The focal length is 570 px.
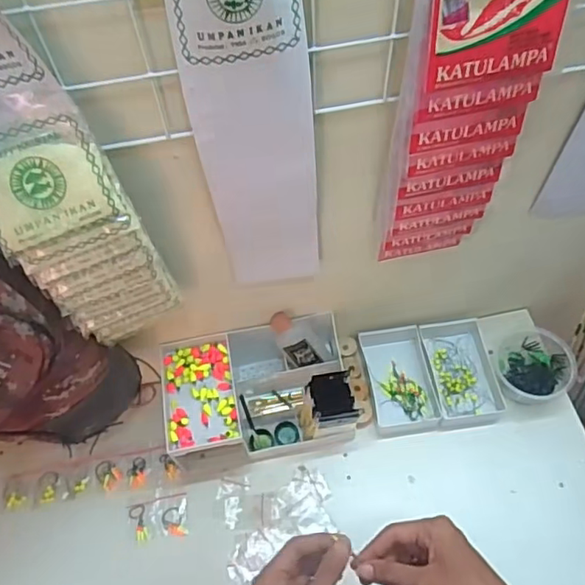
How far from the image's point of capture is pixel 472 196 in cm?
55.8

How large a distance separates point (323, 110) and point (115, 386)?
39.6cm

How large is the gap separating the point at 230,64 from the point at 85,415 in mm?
440

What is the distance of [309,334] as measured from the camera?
28.80 inches

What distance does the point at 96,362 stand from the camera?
23.03 inches

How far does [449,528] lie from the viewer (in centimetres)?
49.6

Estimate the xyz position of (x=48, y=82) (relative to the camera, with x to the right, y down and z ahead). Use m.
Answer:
(-0.162, -0.140, 0.377)

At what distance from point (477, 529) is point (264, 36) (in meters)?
0.609

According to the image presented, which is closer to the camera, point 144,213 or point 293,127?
point 293,127

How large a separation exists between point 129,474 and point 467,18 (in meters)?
0.643

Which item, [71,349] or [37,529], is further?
[37,529]

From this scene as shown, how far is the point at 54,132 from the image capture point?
15.96 inches

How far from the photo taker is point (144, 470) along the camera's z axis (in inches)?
29.16

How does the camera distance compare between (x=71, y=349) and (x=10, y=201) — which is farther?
(x=71, y=349)

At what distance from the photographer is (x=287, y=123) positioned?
1.443 ft

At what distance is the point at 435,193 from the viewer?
54.1 centimetres

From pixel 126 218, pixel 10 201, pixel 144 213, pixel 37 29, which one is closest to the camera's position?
pixel 37 29

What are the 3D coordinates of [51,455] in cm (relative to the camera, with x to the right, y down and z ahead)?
(-32.0, 21.7, 75.3)

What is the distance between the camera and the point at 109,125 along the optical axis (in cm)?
43.5

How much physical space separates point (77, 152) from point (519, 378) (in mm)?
611

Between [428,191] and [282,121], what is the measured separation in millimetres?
170

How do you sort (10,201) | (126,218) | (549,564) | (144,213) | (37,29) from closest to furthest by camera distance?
(37,29) → (10,201) → (126,218) → (144,213) → (549,564)

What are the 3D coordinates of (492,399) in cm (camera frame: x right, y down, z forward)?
(26.9, 14.4, 76.1)
